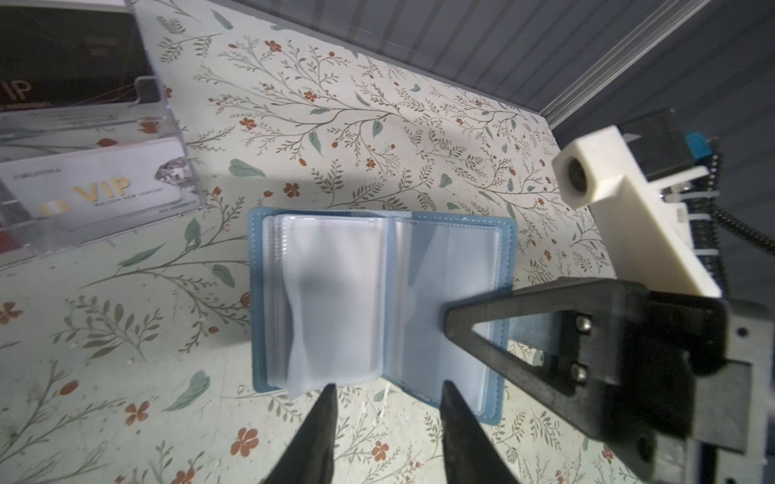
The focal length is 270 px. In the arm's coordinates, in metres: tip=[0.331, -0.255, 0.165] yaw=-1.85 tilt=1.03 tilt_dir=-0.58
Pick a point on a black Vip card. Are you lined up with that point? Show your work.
Black Vip card: at (74, 59)
Going straight down, the gripper lands at: (298, 399)
Offset right in the picture ≈ -0.169 m
Offset up in the picture ≈ 0.167 m
Picture right, in the arm's axes = (cos(yaw), sin(yaw)) = (cos(-1.85), sin(-1.85)) = (-0.276, -0.961)
Picture up, in the arm's axes = (-sin(yaw), cos(yaw)) = (0.961, -0.276)
Move = offset right × picture right + offset up × picture up = -0.169 × (-0.276, -0.961) + 0.167 × (0.961, -0.276) = (0.207, 0.116) m
Goal = tip + move = (0.331, -0.255) + (0.207, 0.116) = (0.538, -0.139) m
Distance to move = √(0.207² + 0.116²) = 0.237 m
Lined up (within 0.02 m)? 0.237 ≥ 0.02, so no
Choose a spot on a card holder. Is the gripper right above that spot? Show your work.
Card holder: at (356, 276)
Going straight down, the gripper lands at: (298, 399)
Offset right in the picture ≈ 0.005 m
Offset up in the picture ≈ 0.060 m
Picture right, in the arm's axes = (cos(yaw), sin(yaw)) = (cos(-1.85), sin(-1.85)) = (-0.276, -0.961)
Picture up, in the arm's axes = (-sin(yaw), cos(yaw)) = (0.961, -0.276)
Move = offset right × picture right + offset up × picture up = 0.005 × (-0.276, -0.961) + 0.060 × (0.961, -0.276) = (0.056, -0.021) m
Goal = tip + move = (0.331, -0.255) + (0.056, -0.021) = (0.387, -0.276) m
Distance to move = √(0.056² + (-0.021)²) = 0.060 m
Lined up (within 0.02 m)? 0.060 ≥ 0.02, so no
